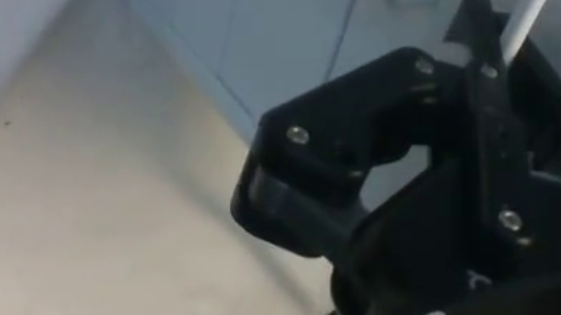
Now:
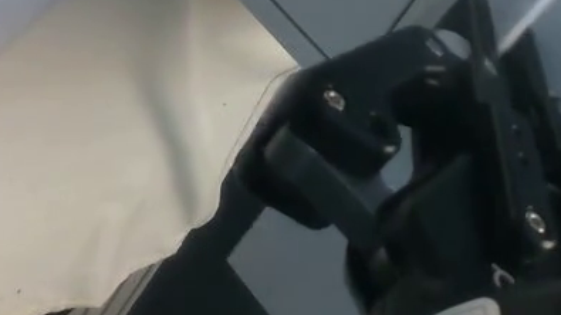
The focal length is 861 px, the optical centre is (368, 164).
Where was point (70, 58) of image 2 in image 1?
[68, 161]
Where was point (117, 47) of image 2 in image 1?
[124, 143]
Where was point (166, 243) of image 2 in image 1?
out of view
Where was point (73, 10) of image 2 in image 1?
[48, 111]
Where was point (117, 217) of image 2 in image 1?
[210, 314]
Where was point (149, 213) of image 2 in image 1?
[252, 307]
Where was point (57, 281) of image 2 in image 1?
out of view
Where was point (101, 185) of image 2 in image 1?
[174, 283]
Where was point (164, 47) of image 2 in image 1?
[187, 137]
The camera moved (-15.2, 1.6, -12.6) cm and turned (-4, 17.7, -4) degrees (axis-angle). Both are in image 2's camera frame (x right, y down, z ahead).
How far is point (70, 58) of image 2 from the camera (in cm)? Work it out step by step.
Match in image 1: (68, 161)
Lens distortion: small
Corrected for the turn = (68, 161) rotated by (4, -17.7, 4) degrees = (-277, 59)
Disparity in x = -277 - 70 = -347 px
Pixels from centre = -277 - 368 = -645 px
Depth = (focal length · move right - pixels from centre · move ahead) / disparity = (861 · (-15.2) - (-645) · (-12.6)) / (-347) = (-13087.2 - 8127) / (-347) = -21214.2 / (-347) = 61.1 cm
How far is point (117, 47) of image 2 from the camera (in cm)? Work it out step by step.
Match in image 1: (124, 143)
Lens distortion: small
Corrected for the turn = (124, 143) rotated by (4, -17.7, 4) degrees = (-200, 44)
Disparity in x = -200 - 117 = -317 px
Pixels from centre = -200 - 368 = -568 px
Depth = (focal length · move right - pixels from centre · move ahead) / disparity = (861 · (-15.2) - (-568) · (-12.6)) / (-317) = (-13087.2 - 7156.8) / (-317) = -20244 / (-317) = 63.9 cm
